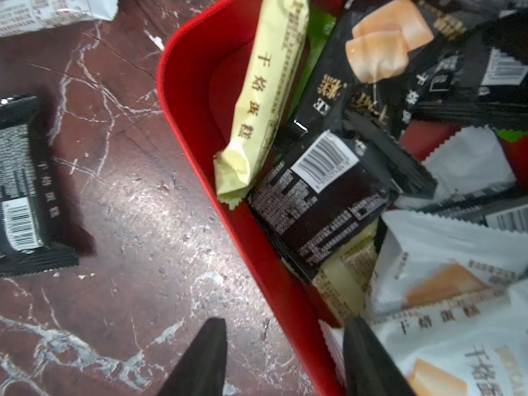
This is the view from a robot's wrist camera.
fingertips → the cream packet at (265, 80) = 0.076 metres
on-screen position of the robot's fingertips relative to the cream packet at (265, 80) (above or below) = below
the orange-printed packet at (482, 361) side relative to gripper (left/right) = right
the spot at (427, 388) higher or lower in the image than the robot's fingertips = lower
